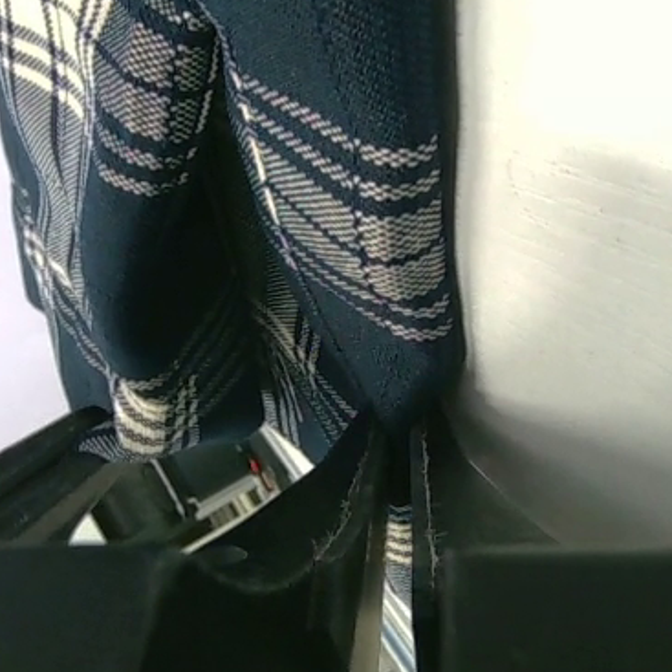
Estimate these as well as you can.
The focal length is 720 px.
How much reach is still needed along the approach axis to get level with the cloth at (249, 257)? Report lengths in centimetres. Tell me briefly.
Something like 3.2cm.
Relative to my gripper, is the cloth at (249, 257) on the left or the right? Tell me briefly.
left
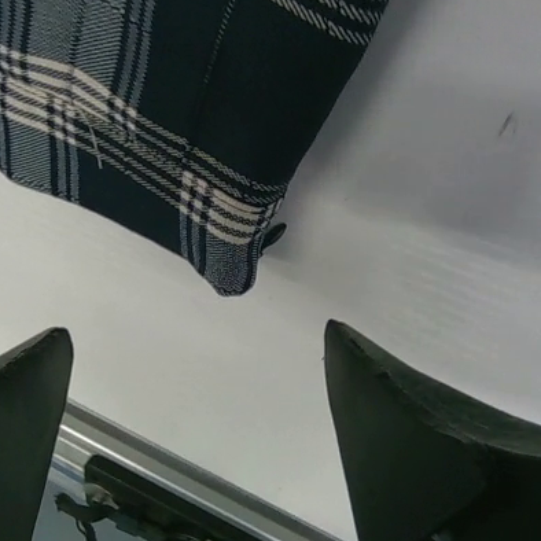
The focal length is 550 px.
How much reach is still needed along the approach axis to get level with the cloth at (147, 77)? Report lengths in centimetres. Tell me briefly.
Something like 6.2cm.
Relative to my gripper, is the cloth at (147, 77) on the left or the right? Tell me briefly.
left
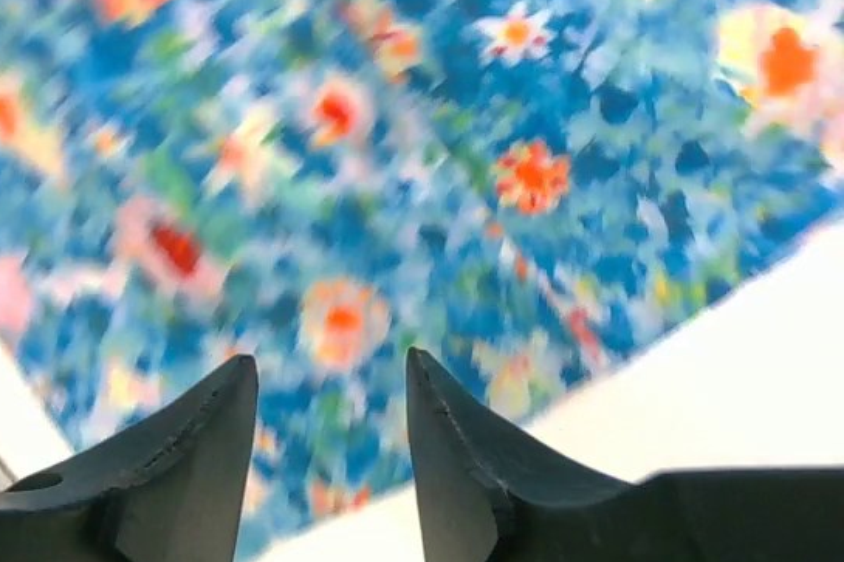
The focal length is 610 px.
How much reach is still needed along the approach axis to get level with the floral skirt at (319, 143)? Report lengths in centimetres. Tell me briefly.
Something like 9.3cm.
